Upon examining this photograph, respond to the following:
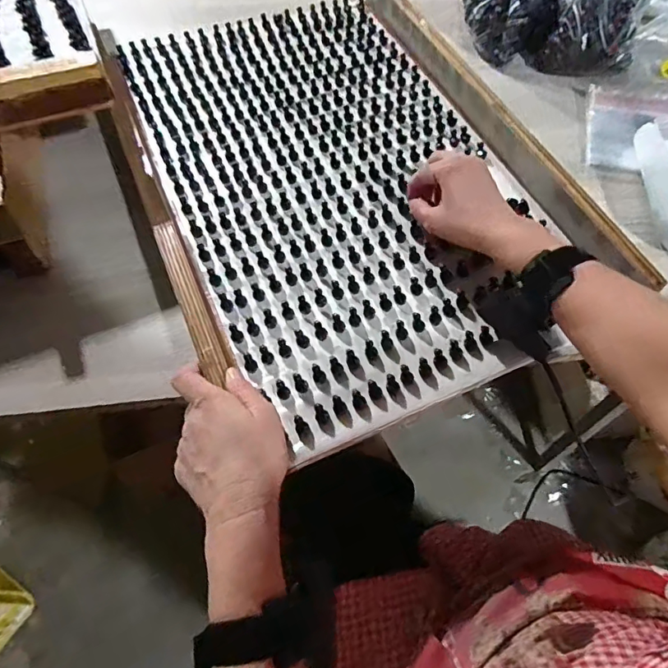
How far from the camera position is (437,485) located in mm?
1086

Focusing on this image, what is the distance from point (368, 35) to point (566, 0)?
9.80 inches

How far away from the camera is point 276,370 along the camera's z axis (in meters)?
0.44

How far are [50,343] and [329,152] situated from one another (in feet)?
1.12

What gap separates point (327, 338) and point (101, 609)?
2.746 ft

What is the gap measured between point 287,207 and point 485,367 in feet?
0.86

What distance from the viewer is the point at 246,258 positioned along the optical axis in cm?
50.2

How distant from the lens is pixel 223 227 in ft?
1.72

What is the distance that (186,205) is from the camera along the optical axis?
538mm

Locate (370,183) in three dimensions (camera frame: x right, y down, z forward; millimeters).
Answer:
(43, -160, 545)

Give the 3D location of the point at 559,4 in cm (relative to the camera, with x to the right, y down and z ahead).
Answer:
(28.7, -41.2, 62.1)

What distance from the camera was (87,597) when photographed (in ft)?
3.16

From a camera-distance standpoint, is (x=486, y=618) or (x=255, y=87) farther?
(x=255, y=87)

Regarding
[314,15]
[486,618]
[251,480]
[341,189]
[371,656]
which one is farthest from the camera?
[314,15]

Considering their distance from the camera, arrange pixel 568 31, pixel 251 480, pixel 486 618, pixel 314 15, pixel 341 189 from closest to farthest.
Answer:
1. pixel 251 480
2. pixel 486 618
3. pixel 341 189
4. pixel 568 31
5. pixel 314 15

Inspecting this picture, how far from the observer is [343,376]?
1.439ft

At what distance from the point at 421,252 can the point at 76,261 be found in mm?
338

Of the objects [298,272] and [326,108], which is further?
[326,108]

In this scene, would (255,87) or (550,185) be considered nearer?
(550,185)

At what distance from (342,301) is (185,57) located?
407 millimetres

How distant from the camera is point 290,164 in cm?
56.5

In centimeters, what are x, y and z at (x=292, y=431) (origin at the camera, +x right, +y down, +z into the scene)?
(-3.1, 8.1, 41.1)

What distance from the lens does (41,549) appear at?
96.0 cm
